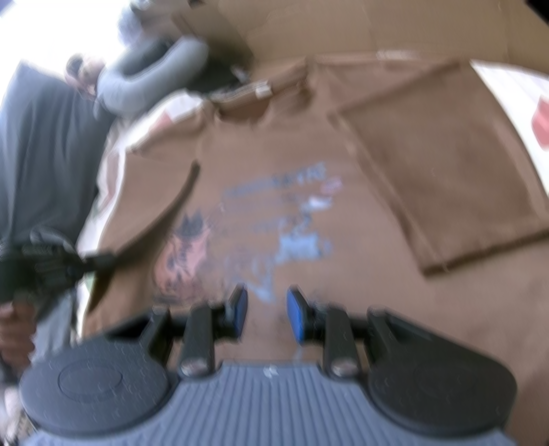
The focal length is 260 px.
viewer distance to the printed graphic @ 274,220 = 22.5 centimeters
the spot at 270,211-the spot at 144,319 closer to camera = the spot at 144,319
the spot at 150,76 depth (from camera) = 40.9 centimeters
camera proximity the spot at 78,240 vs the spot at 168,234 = the spot at 168,234
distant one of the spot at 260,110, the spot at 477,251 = the spot at 260,110
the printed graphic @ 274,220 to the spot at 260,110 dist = 18.9 centimeters
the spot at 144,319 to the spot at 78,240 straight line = 65.2 centimeters
